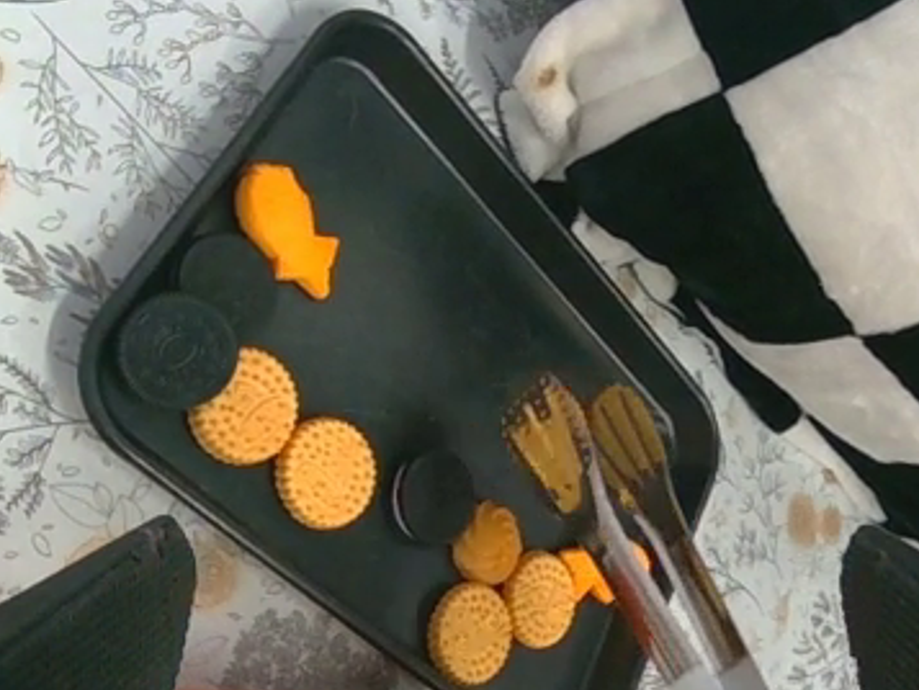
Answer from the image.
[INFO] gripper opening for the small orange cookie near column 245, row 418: 5 cm
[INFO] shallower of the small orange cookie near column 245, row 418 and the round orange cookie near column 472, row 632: the small orange cookie
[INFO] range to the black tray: 56 cm
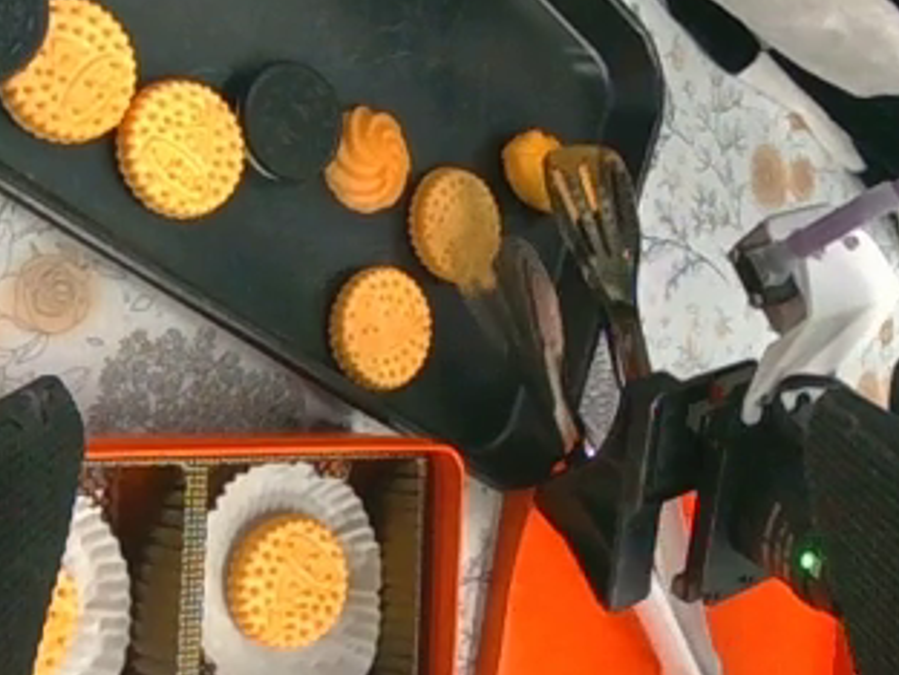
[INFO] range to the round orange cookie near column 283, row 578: 45 cm
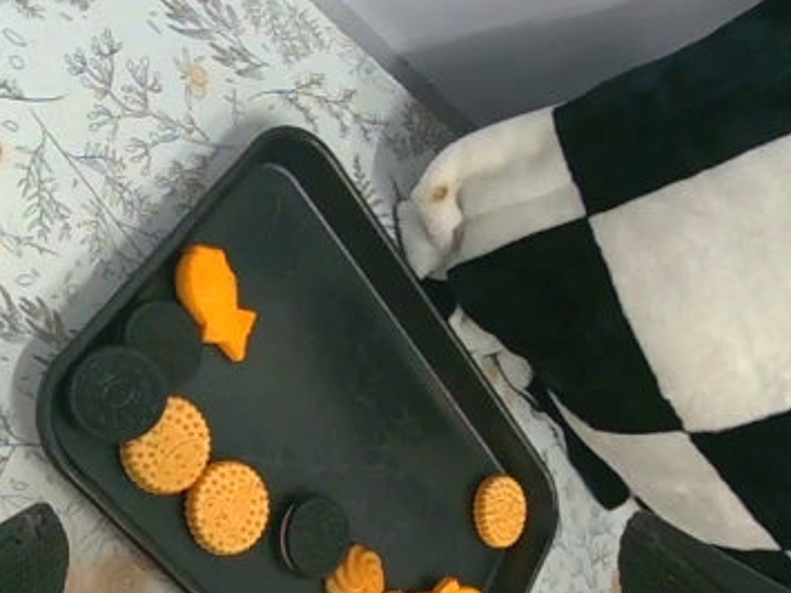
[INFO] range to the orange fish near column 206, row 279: 49 cm
